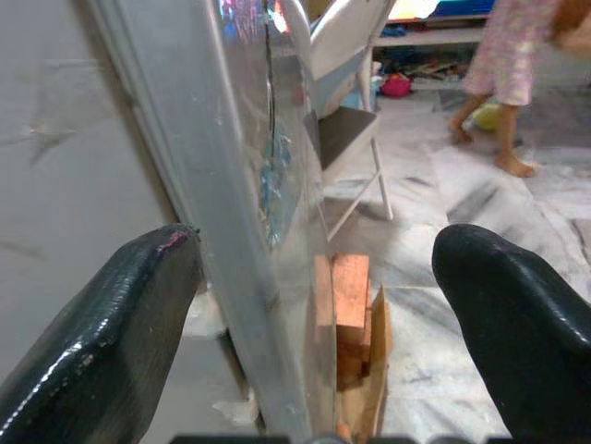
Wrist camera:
The camera's distance to the spot at pixel x=103, y=118 comes out to 142 millimeters.
The distance from the camera to the spot at pixel x=417, y=294 is 1023 millimeters.
The direct distance between the spot at pixel x=160, y=207 and the spot at pixel x=498, y=80 works out to 1497 millimeters.
The camera is separated from the spot at pixel x=498, y=80 by 1343 millimeters.
The spot at pixel x=297, y=409 has a depth from the camera of 298 millimeters.
The distance of the spot at pixel x=514, y=418 from the spot at pixel x=406, y=237 is about 1162 millimeters.
